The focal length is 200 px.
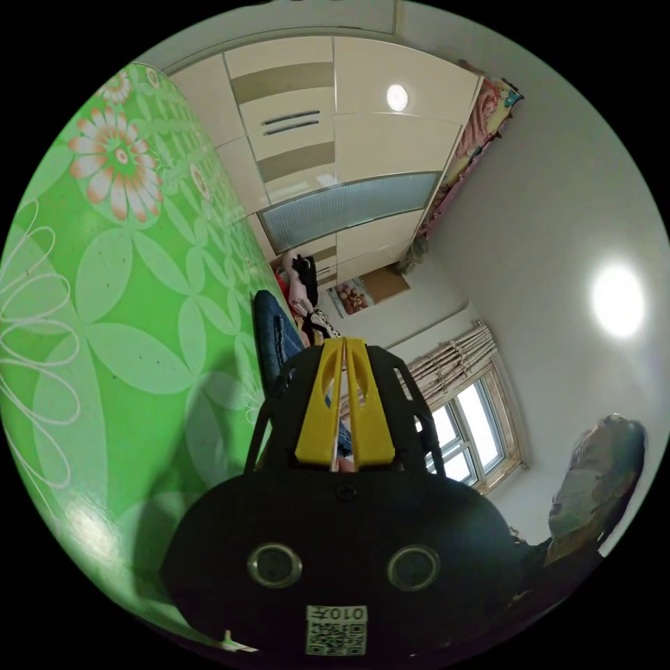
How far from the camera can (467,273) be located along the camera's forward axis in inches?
113.83

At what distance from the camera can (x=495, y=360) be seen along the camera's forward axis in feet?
9.575

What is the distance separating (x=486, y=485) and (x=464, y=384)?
212.8 centimetres

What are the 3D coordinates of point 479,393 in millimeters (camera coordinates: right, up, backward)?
(2680, -962, -3089)

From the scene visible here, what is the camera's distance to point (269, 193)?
48.34 inches

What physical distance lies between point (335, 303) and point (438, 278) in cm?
209.9

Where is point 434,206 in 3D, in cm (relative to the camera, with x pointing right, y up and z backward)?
(133.7, 187.8, -214.3)

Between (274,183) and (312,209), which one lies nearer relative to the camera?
(274,183)

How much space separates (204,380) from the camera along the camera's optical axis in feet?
0.594

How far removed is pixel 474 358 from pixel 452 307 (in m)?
1.050

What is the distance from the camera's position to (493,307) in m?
2.636

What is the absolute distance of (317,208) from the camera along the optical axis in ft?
5.262

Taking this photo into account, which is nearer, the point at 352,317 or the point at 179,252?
the point at 179,252

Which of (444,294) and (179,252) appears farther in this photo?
(444,294)

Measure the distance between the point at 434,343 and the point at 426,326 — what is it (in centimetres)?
33.8

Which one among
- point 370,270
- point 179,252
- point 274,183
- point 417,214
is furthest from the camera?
point 370,270

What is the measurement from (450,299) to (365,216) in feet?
7.749

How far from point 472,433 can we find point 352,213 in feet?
13.321

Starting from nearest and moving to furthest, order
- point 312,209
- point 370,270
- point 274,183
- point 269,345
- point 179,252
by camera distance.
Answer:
point 179,252, point 269,345, point 274,183, point 312,209, point 370,270

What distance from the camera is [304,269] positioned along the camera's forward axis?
204.5 cm

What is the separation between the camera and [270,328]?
1.382 feet

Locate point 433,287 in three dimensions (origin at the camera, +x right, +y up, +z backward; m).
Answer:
(1.829, 1.043, -3.410)

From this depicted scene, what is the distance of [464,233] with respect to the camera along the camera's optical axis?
2466 millimetres
